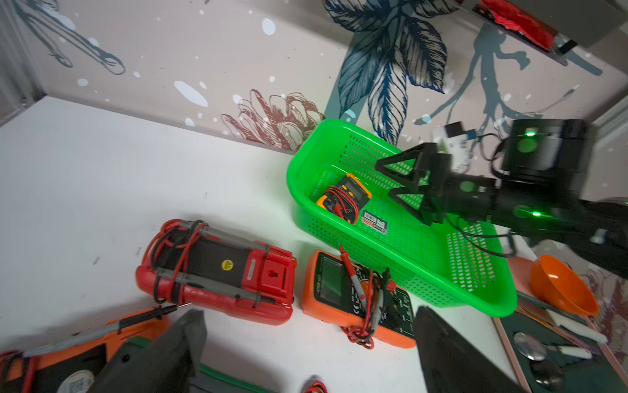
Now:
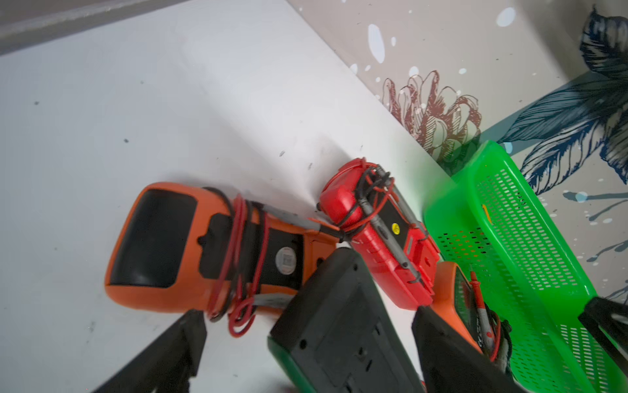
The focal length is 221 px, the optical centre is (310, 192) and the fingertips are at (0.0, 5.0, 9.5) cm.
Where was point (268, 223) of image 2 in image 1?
[34, 367]
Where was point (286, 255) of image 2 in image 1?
[74, 381]
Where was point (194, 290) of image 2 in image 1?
out of view
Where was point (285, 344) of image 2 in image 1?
out of view
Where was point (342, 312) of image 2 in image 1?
out of view
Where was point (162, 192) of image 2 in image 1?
out of view
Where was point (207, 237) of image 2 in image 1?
out of view
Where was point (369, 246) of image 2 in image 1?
[199, 299]
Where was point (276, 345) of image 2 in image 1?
out of view
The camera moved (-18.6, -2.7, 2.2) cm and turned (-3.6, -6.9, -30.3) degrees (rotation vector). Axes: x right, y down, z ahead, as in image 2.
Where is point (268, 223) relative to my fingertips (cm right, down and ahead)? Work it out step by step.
In image 1: (34, 367)
Lens distortion: small
Without the rotation = (34, 367) rotated by (3.6, 6.9, 30.3) degrees = (61, 196)
Disparity in x = 61 - 268 = -207 px
Pixels from centre = 61 - 310 = -249 px
Depth = (focal length * move right - pixels from centre * move ahead) / disparity = (221 * (-18.6) - (-249) * 2.2) / (-207) = (-4110.6 - (-547.8)) / (-207) = -3562.8 / (-207) = 17.2 cm
Right of the camera = (x - centre x) * depth / focal length = (268 - 310) * 17.2 / 221 = -3.3 cm
Down from the camera = (y - centre y) * depth / focal length = (223 - 192) * 17.2 / 221 = 2.4 cm
Offset = (right, down, depth) - fingertips = (-3.3, 2.4, 17.2) - (0.0, 5.0, 9.5) = (-3.3, -2.6, 7.7) cm
Between the fingers? no
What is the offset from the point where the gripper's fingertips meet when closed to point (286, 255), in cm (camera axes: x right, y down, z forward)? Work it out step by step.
In image 1: (74, 381)
Lens distortion: small
Without the rotation = (74, 381) rotated by (3.6, 6.9, 30.3) degrees = (82, 223)
Disparity in x = 82 - 286 = -204 px
Pixels from centre = 82 - 310 = -228 px
Depth = (focal length * move right - pixels from centre * move ahead) / disparity = (221 * (-18.6) - (-228) * 2.2) / (-204) = (-4110.6 - (-501.6)) / (-204) = -3609 / (-204) = 17.7 cm
Right of the camera ~ -1.9 cm
Down from the camera ~ 4.7 cm
Offset = (right, down, depth) - fingertips = (-1.9, 4.7, 17.7) - (0.0, 5.0, 9.5) = (-1.9, -0.3, 8.2) cm
Between the fingers? no
